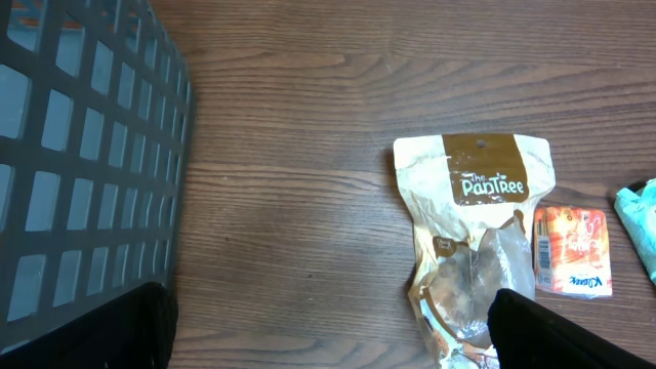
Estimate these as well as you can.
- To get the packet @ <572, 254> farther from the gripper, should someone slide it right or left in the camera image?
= right
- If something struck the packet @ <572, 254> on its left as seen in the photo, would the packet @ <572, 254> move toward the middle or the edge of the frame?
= the edge
